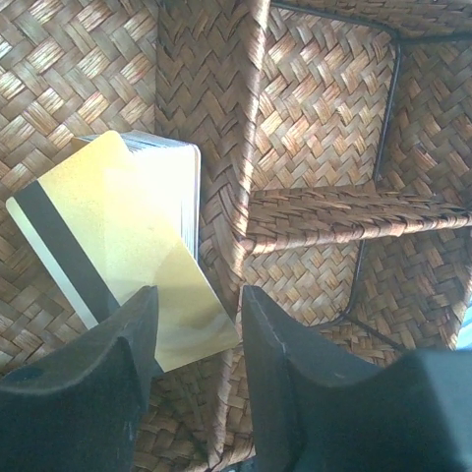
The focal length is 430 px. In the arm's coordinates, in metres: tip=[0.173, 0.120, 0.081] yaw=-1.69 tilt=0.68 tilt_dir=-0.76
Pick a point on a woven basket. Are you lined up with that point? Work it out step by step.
Woven basket: at (269, 83)
Spot straight below the gripper: (182, 290)
Gap right in the image ~ 0.079 m
Gap up in the image ~ 0.069 m
Image right, in the arm's axes = (cos(yaw), sin(yaw)) = (cos(-1.69), sin(-1.69)) = (-0.119, -0.993)
Image up, in the arm's axes = (-sin(yaw), cos(yaw)) = (0.993, -0.119)
Move = gap right * image right + gap up * image up = 0.079 * (-0.119, -0.993) + 0.069 * (0.993, -0.119) = (0.059, -0.087) m
Goal = tip + move = (0.173, 0.120) + (0.059, -0.087) = (0.232, 0.033) m
Distance to move = sqrt(0.059**2 + (-0.087)**2) = 0.105 m
Lined up (within 0.02 m)? 0.105 >= 0.02, so no
